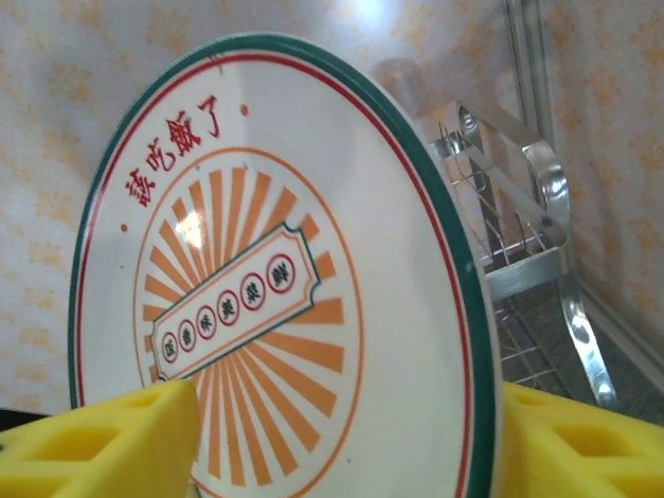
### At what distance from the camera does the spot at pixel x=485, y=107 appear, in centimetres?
41

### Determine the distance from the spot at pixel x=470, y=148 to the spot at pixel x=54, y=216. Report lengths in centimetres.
60

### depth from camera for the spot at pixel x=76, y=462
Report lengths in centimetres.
6

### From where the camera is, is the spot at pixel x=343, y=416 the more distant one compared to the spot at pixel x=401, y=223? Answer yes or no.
Yes.

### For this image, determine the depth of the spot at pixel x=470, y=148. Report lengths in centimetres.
50

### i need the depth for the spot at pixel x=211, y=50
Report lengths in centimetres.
12

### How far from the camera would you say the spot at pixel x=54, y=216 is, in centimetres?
61

